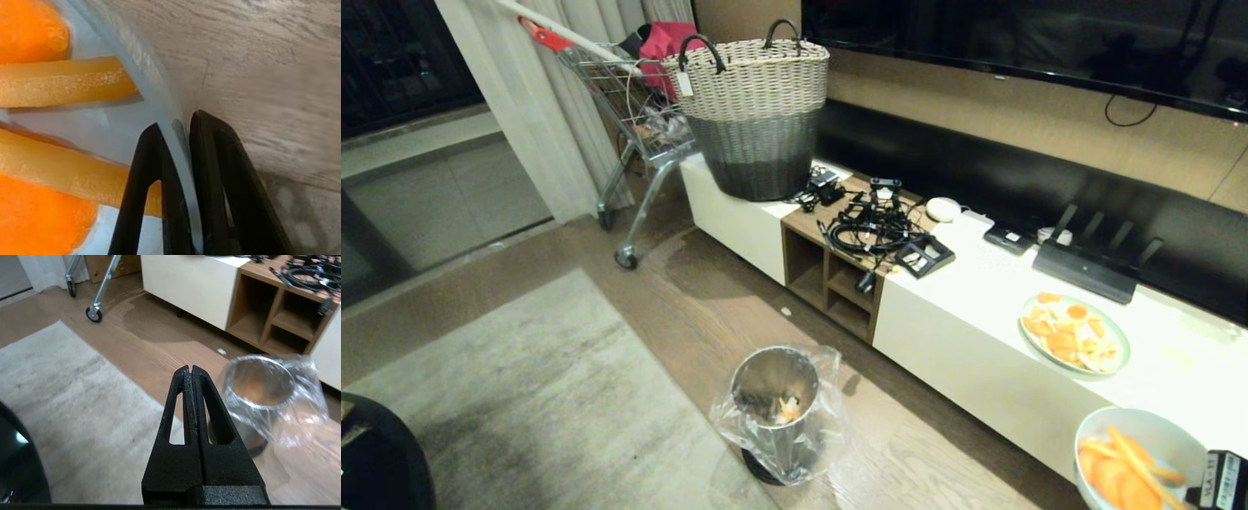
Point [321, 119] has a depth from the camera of 78.5 cm.
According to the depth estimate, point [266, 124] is 79.3 cm from the camera.
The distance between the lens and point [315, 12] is 74.7 cm.
